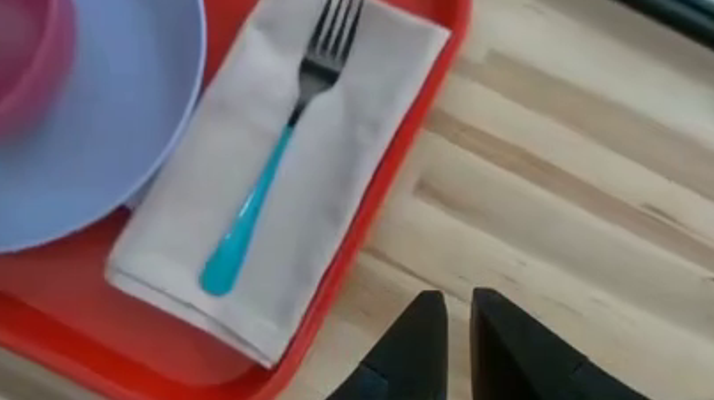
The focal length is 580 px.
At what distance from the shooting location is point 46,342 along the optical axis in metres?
0.348

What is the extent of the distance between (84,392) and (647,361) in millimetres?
357

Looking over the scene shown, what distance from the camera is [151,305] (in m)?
0.364

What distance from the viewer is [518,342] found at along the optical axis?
0.079 m

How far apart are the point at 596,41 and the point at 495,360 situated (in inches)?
14.27

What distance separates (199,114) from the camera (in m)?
0.365

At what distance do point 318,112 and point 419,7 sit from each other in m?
0.100

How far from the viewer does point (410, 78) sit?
0.359 metres

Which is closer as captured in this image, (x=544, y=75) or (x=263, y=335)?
(x=263, y=335)

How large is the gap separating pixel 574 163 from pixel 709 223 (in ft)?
0.332

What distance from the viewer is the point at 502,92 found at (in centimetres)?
38.2

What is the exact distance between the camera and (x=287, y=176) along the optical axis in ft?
1.192

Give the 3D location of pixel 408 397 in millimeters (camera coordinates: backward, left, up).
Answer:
(-64, -6, -22)

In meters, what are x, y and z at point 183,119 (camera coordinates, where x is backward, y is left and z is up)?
(-0.353, 0.103, 0.048)

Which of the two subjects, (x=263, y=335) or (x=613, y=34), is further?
(x=613, y=34)

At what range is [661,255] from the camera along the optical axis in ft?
1.206

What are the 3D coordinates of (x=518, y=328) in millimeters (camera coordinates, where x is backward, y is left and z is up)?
(-83, -24, -19)

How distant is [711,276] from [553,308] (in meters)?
0.111

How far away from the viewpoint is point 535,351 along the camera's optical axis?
0.246ft

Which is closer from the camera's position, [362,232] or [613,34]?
[362,232]

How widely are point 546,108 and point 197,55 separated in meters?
0.226
